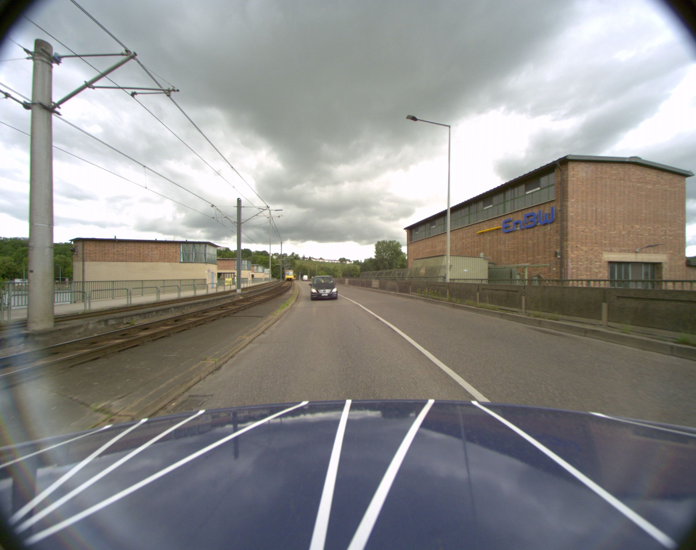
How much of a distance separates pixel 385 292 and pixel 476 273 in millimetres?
6784

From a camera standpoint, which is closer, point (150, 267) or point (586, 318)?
point (586, 318)

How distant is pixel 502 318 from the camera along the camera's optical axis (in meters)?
7.97

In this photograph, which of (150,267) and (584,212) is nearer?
(584,212)

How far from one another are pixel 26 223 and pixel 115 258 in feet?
90.5

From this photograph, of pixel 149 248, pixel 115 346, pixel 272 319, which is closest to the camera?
pixel 115 346

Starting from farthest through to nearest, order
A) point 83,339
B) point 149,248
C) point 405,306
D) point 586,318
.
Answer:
point 149,248
point 405,306
point 83,339
point 586,318

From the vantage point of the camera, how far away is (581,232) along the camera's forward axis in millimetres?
15586

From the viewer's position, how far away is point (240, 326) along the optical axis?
773 centimetres

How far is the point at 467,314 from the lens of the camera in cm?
959

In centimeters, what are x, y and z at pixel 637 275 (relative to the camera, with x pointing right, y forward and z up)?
(2023, 1719, 13)

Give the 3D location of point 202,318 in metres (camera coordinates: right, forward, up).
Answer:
(-5.61, 9.33, -1.57)

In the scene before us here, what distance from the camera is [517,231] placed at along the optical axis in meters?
18.9

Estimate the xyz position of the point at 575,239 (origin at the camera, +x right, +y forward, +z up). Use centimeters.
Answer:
(1439, 1554, 242)

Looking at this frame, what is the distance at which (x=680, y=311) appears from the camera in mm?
4337

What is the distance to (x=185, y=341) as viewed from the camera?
5.81 meters

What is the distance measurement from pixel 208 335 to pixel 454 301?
9.62 metres

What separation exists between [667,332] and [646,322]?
33 centimetres

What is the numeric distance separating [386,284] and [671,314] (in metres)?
16.1

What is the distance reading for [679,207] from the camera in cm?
1754

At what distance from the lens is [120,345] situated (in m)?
5.26

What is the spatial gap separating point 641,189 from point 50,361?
2926cm

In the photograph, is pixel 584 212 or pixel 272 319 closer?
pixel 272 319
